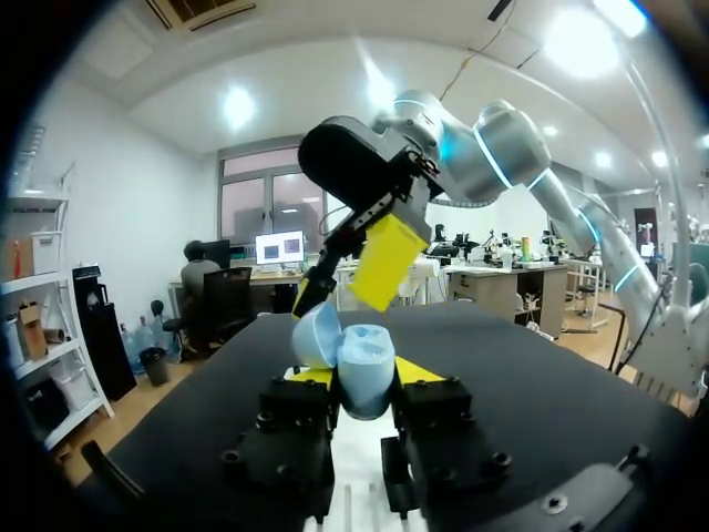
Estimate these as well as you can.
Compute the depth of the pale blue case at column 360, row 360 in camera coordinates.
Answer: Its depth is about 0.10 metres.
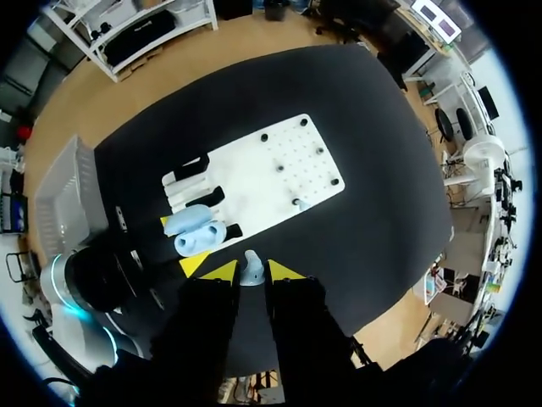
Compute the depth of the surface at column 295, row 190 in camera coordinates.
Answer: Its depth is about 0.30 metres.
